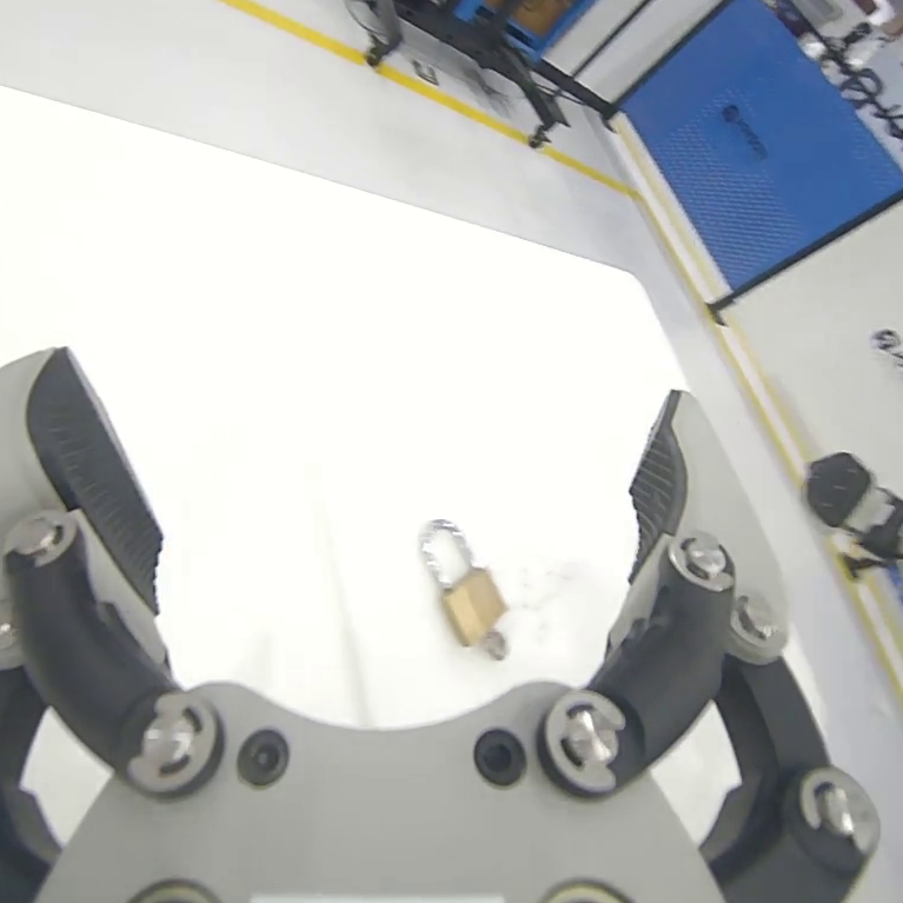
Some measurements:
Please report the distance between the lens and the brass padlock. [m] 0.361 metres
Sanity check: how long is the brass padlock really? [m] 0.098 metres
